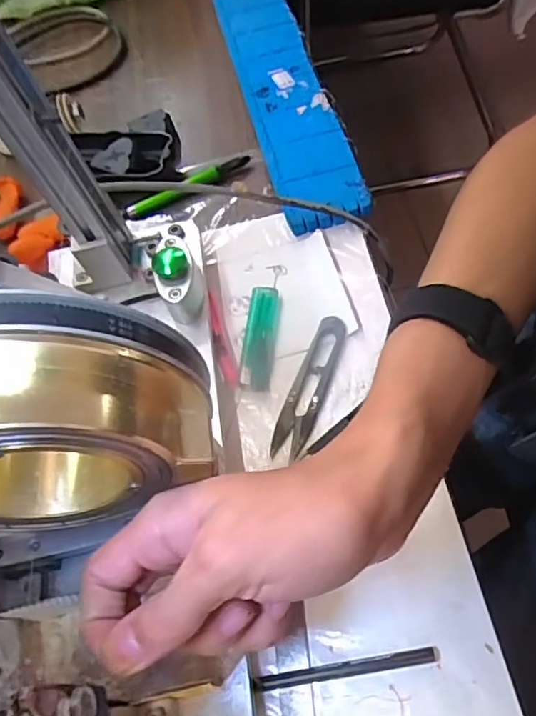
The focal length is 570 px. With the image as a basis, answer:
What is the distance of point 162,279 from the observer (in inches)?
15.16

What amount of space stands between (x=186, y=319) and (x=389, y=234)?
3.336 ft

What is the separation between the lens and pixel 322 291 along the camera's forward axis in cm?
40.4

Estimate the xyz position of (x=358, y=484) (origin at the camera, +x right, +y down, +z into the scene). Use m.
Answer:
(0.032, 0.044, 0.193)

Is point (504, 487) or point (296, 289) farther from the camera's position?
point (504, 487)

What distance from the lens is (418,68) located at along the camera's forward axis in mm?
1491

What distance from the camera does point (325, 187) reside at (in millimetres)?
453

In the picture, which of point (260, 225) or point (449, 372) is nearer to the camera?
point (449, 372)

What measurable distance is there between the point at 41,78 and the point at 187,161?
8.97 inches

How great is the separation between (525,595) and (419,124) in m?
1.39

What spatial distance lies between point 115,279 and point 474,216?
0.856 feet

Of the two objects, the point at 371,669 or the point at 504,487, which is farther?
the point at 504,487

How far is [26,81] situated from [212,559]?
0.919 ft

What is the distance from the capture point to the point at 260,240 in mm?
452

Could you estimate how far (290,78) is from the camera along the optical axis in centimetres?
53.2

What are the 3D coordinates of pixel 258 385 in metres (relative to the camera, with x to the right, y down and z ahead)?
(-0.004, 0.019, 0.384)

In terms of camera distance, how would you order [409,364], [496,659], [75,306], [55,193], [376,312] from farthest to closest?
[376,312] > [55,193] > [496,659] > [409,364] > [75,306]

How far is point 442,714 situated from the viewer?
26.8 centimetres

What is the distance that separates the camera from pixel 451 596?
298 millimetres

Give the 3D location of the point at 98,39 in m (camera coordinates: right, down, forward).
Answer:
(-0.175, -0.338, 0.639)

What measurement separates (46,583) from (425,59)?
1581 mm

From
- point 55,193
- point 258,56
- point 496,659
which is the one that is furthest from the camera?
point 258,56

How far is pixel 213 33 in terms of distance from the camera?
608 mm
